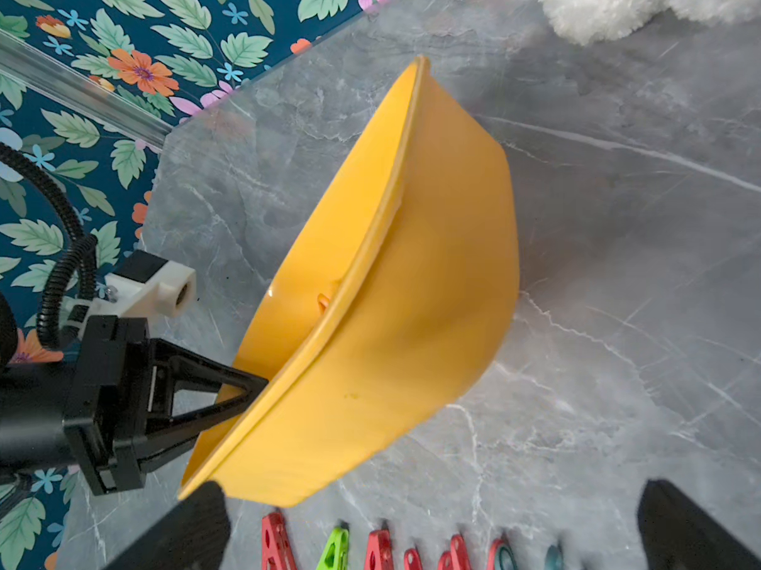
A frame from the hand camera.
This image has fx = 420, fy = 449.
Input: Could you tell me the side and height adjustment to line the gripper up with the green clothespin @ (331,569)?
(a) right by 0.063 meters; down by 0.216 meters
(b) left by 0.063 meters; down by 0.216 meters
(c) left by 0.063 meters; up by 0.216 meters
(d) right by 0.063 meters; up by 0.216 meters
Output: b
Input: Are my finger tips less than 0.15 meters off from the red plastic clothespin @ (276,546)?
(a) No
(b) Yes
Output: a
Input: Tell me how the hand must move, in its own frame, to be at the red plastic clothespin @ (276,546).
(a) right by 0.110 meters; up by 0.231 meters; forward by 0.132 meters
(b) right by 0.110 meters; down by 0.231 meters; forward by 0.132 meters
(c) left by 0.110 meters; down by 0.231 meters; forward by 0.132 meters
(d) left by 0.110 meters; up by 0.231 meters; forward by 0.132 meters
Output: c
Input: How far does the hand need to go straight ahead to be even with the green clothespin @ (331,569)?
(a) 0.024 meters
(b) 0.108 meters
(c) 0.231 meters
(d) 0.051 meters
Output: b
